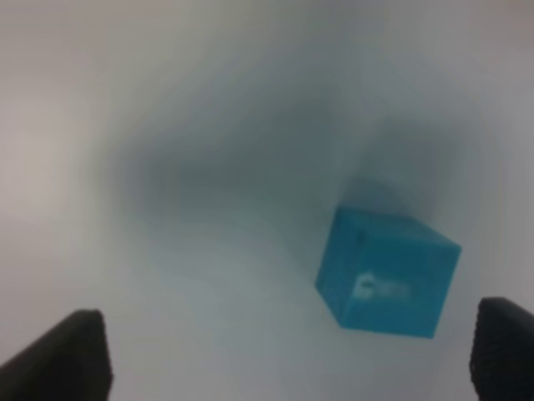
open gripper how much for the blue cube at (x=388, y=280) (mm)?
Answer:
roughly 53 millimetres
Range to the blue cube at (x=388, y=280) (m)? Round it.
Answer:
roughly 0.19 metres
